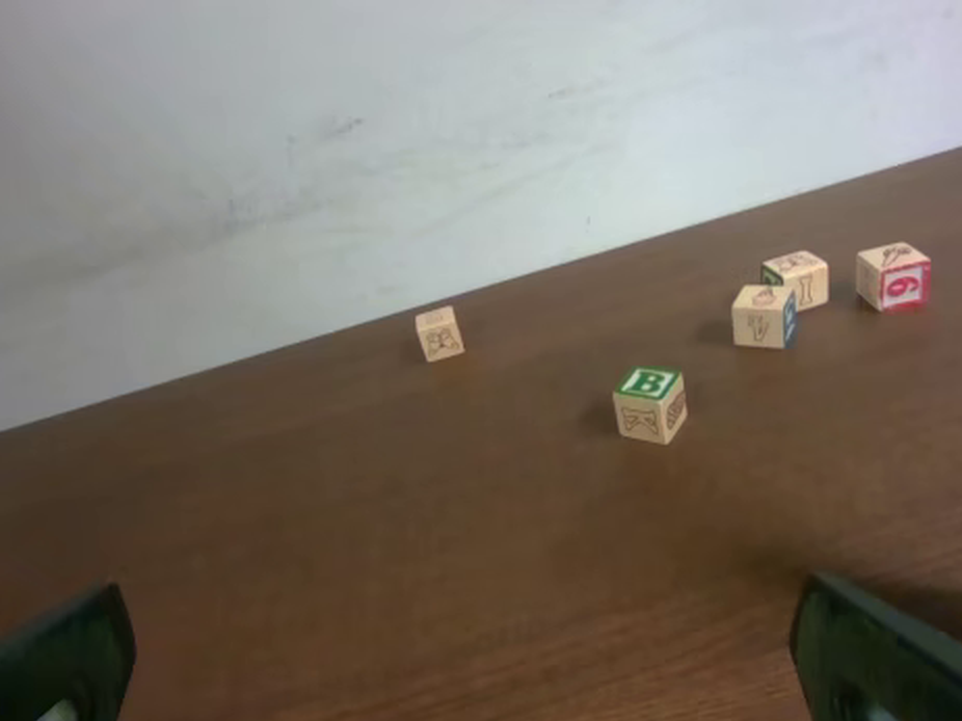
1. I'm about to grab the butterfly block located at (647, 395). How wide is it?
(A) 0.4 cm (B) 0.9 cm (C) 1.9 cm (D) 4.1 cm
D
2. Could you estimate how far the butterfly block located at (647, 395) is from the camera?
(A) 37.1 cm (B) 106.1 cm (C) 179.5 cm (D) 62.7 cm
A
